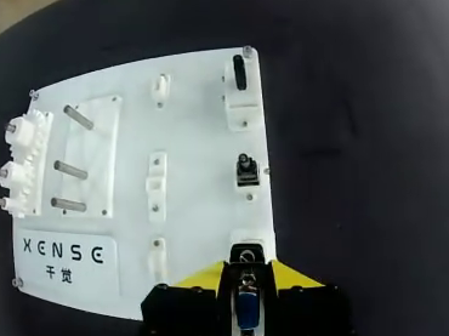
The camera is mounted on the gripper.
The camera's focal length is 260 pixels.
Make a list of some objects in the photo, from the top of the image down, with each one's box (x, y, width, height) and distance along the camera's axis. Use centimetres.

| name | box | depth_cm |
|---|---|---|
| white plastic part | [223, 47, 40, 85] | 20.4 |
| white plastic part | [12, 47, 263, 272] | 20.5 |
| white plastic part | [152, 74, 19, 34] | 21.2 |
| metal peg | [53, 160, 36, 20] | 16.0 |
| metal peg | [51, 198, 36, 14] | 16.3 |

